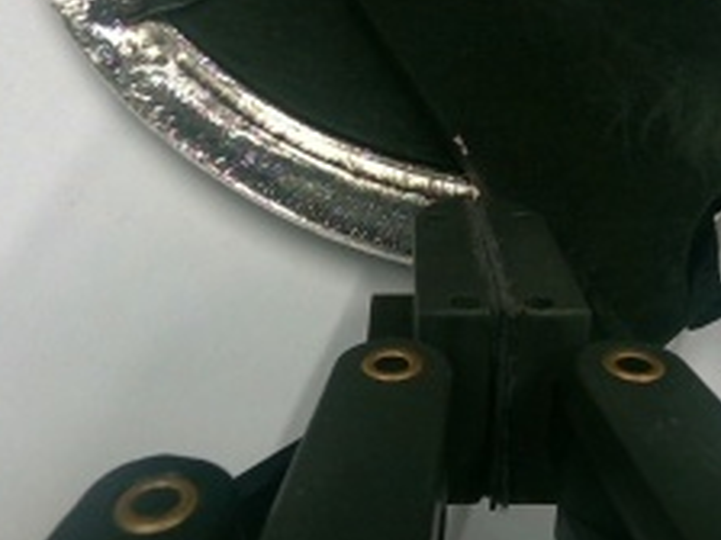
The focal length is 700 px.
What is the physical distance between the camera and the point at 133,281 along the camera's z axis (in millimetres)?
114

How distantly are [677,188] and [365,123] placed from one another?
0.158ft

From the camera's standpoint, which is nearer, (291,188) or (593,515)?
(593,515)

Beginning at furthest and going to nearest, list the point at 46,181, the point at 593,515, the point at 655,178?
1. the point at 46,181
2. the point at 655,178
3. the point at 593,515

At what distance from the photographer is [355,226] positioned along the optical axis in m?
0.103

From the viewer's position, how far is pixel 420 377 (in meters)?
0.070

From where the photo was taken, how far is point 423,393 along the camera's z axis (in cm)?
6.8

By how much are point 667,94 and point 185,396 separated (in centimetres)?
8.7

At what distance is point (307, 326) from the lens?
110 mm

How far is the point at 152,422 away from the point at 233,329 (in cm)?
1.8

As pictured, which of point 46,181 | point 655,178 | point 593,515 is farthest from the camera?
point 46,181

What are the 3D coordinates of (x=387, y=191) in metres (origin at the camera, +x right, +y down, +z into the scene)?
(0.004, -0.012, 0.105)

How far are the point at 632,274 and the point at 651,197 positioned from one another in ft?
0.042

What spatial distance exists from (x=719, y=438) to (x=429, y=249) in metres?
0.042

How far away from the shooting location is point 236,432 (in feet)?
0.336

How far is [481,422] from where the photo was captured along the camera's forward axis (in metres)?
0.078

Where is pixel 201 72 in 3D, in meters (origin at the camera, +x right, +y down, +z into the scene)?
(-0.025, -0.032, 0.116)

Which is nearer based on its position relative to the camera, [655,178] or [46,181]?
[655,178]

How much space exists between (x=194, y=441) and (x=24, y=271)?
0.040 m

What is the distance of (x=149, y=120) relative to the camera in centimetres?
11.7

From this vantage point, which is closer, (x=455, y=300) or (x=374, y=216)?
(x=455, y=300)

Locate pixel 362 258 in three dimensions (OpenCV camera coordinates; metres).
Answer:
(0.001, -0.002, 0.106)

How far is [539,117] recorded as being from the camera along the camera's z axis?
107 millimetres
